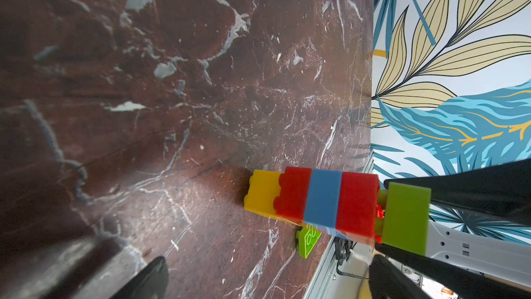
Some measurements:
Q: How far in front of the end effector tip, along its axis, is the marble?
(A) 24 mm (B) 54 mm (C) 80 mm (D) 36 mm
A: B
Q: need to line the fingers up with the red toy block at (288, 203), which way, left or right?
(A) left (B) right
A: B
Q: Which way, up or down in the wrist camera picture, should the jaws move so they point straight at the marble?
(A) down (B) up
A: B
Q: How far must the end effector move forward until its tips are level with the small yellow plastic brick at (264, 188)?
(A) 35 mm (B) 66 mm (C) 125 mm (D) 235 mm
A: B
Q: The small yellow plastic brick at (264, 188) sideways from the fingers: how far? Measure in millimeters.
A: 4 mm left
